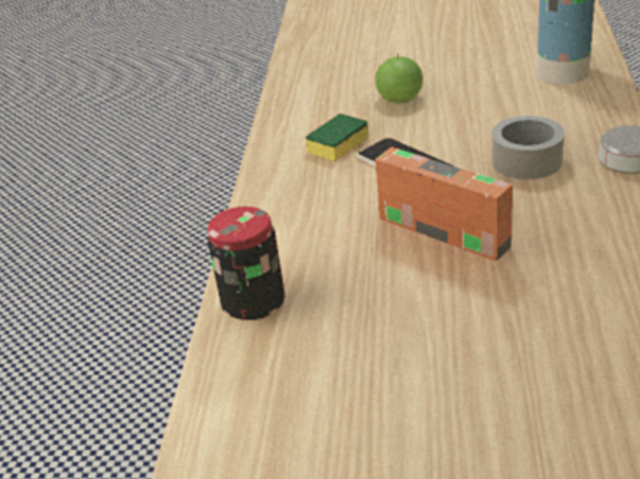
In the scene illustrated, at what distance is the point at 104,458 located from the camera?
5.959ft

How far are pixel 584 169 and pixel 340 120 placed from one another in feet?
1.25

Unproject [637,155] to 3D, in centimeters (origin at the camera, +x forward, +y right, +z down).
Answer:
(130.5, 44.1, -11.7)

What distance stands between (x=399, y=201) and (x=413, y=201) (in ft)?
0.08

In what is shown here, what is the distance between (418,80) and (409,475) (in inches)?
31.20

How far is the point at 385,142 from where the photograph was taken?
1.45 m

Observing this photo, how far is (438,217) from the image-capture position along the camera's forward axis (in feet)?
3.99

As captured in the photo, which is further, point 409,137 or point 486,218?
point 409,137

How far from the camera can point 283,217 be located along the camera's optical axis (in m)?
1.32

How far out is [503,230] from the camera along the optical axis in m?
1.18

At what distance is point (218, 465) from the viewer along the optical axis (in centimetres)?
95.5

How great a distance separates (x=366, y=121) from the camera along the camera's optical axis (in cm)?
146.8

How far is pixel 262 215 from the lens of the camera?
1.11 metres

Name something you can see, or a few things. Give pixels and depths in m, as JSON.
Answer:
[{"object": "sponge", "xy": [337, 136], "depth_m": 1.439}, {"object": "jar", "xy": [246, 263], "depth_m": 1.085}, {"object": "box", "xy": [445, 202], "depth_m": 1.196}]

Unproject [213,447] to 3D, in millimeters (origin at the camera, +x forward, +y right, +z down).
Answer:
(976, -111, 218)

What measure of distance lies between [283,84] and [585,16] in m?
0.53
